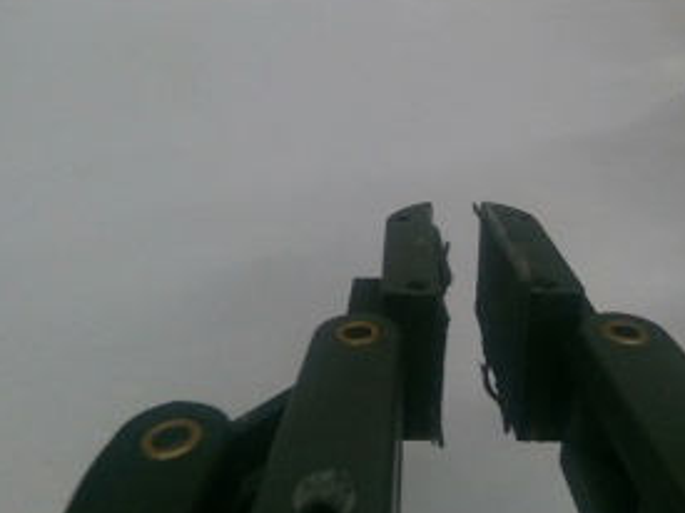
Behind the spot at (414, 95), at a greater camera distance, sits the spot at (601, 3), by 50 mm.
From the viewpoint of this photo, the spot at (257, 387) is 148 mm away.
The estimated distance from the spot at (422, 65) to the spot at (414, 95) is 21 mm.
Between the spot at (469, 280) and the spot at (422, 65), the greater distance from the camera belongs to the spot at (422, 65).
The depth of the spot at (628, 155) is 202 mm.
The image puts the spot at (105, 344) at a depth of 154 mm.
